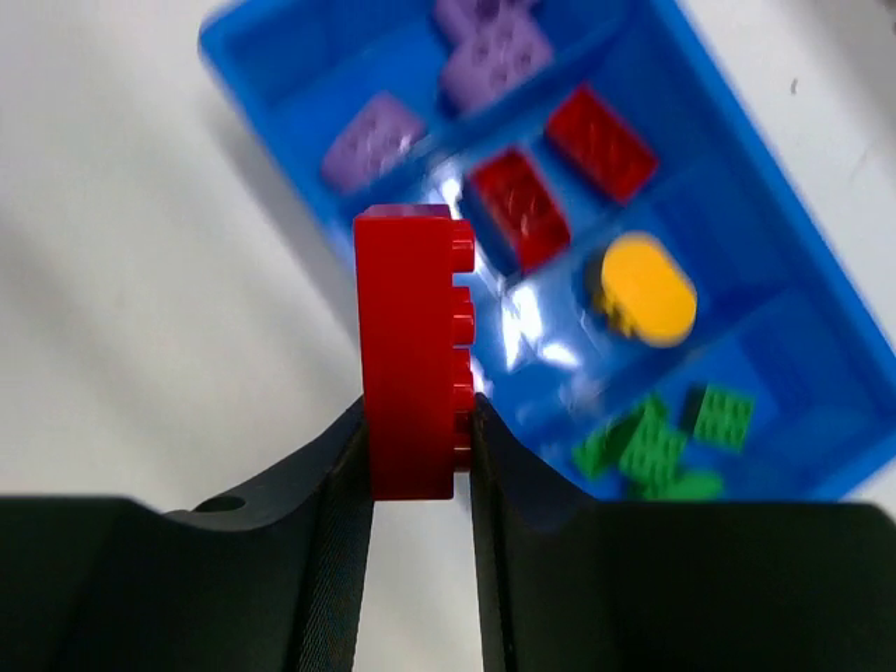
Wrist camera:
Assuming x increases rightward, does the yellow oval lego at 648,300 have a smaller x-coordinate than the image's centre pixel? -> no
With pixel columns counted from the left edge, is the blue tray at 786,335's column minus the centre column positive or negative? -> positive
Should a planner that only sees the right half of the picture be able to grasp the red lego at 585,129? -> yes
